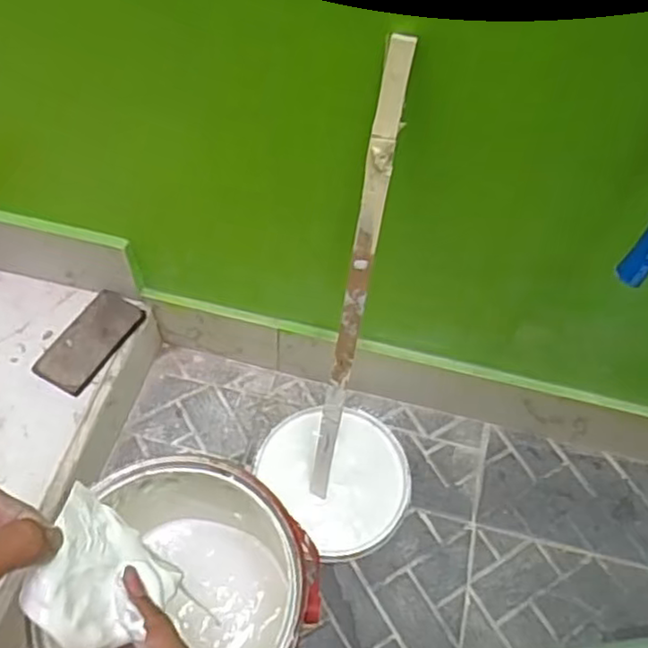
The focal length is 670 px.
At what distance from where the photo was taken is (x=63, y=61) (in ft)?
2.28

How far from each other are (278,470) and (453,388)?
8.07 inches

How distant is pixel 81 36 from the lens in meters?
0.68

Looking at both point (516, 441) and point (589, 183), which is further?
point (516, 441)

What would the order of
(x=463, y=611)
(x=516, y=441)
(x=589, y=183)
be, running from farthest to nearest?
1. (x=516, y=441)
2. (x=463, y=611)
3. (x=589, y=183)

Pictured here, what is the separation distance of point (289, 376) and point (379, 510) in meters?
0.19

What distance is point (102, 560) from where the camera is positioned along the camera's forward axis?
0.35 m

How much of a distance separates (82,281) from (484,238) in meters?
0.42

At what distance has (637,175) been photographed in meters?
0.44

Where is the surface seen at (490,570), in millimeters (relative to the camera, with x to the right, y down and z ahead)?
(167, 247, 675)

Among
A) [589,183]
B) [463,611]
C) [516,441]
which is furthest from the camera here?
[516,441]

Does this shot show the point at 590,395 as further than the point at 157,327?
No

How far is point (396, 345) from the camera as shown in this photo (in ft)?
2.27

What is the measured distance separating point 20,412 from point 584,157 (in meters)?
0.55

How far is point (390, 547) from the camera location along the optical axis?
2.239ft

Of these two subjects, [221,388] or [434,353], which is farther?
[221,388]

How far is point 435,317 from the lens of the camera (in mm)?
647

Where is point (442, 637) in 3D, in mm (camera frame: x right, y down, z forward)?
(112, 297, 639)

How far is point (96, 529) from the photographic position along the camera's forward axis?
36.0cm

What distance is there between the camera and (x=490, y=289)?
58.8cm

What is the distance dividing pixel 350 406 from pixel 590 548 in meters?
0.29

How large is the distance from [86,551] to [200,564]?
9.89 inches

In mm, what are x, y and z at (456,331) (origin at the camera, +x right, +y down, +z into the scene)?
(129, 7, 654)
